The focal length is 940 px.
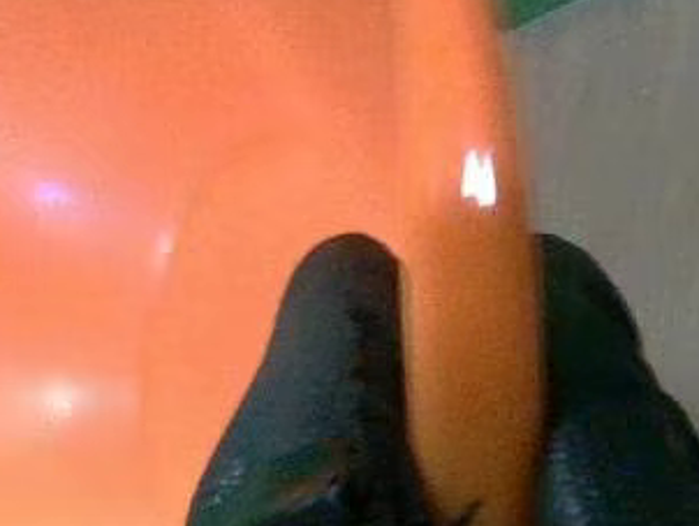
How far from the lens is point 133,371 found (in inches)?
7.93

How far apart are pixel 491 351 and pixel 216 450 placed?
2.2 cm

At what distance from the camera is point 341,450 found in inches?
2.43

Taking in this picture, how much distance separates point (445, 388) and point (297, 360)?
13 mm

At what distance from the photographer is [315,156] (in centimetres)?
15.7

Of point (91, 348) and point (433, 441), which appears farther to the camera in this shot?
point (91, 348)

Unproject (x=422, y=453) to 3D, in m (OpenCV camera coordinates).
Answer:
(0.005, 0.013, 0.064)

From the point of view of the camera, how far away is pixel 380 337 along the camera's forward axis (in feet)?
0.232

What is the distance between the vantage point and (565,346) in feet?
0.219

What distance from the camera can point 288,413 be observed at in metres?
0.067

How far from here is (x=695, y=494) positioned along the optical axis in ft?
0.199

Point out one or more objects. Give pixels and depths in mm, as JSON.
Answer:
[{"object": "orange bowl", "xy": [135, 216], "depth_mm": 196}]

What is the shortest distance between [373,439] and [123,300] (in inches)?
5.80

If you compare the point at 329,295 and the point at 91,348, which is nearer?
the point at 329,295

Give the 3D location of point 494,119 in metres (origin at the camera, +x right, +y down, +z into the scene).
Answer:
(0.011, -0.011, 0.070)

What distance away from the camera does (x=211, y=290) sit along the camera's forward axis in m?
0.182
